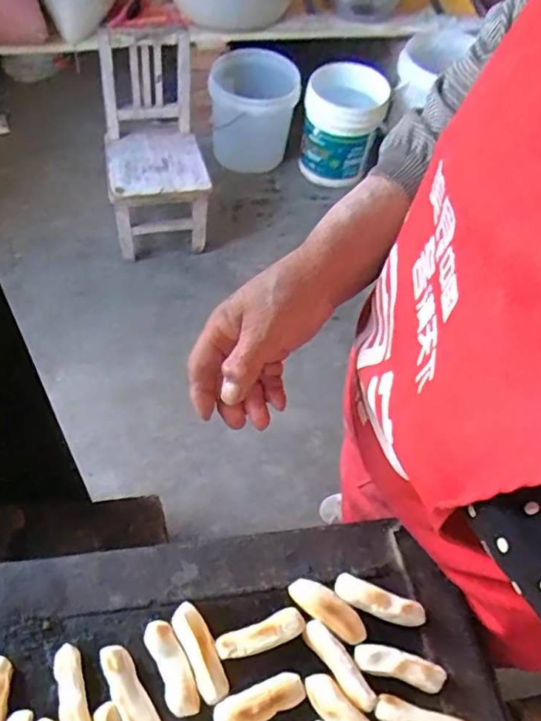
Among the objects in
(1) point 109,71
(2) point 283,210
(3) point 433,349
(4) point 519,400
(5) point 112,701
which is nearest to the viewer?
(4) point 519,400

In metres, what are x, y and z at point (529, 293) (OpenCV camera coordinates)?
(0.108, -0.027, 0.251)

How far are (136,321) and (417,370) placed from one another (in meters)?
1.387

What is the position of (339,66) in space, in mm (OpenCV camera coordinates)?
(212, -923, 1944)

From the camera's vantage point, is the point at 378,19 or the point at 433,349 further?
the point at 378,19

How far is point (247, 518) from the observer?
1.295 metres

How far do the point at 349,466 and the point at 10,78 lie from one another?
6.573 feet

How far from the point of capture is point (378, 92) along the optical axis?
199.8 centimetres

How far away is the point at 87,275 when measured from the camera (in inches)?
66.80

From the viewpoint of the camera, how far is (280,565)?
1.521 feet

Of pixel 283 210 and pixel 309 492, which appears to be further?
pixel 283 210

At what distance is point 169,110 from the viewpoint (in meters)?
1.733

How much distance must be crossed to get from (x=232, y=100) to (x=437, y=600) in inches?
68.89

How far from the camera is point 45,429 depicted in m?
0.910

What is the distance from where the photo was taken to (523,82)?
28.9cm

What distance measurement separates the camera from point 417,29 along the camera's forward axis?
2.054 m

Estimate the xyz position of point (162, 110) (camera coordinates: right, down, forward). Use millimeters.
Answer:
(-317, -715, 1721)

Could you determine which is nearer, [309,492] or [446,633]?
[446,633]

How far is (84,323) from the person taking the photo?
5.228ft

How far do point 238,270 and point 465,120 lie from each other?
4.916 feet

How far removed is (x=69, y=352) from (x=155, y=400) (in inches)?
10.83

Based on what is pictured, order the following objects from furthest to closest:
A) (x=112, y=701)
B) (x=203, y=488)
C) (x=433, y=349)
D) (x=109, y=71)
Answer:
(x=109, y=71), (x=203, y=488), (x=112, y=701), (x=433, y=349)

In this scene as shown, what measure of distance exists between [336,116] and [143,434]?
1194 mm
